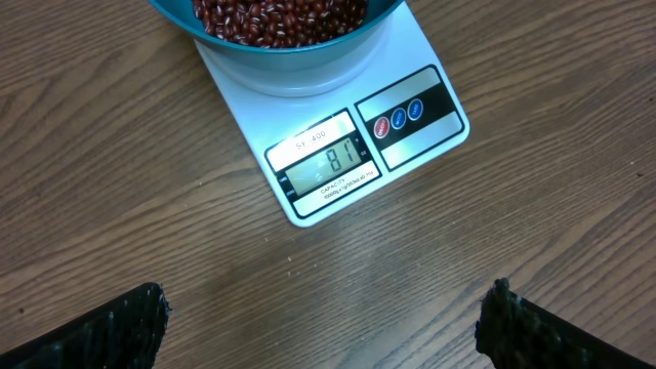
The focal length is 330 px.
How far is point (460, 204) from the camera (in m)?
0.258
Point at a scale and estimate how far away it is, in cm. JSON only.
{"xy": [344, 122], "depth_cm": 23.6}
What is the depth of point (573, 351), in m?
0.062
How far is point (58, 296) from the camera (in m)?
0.237
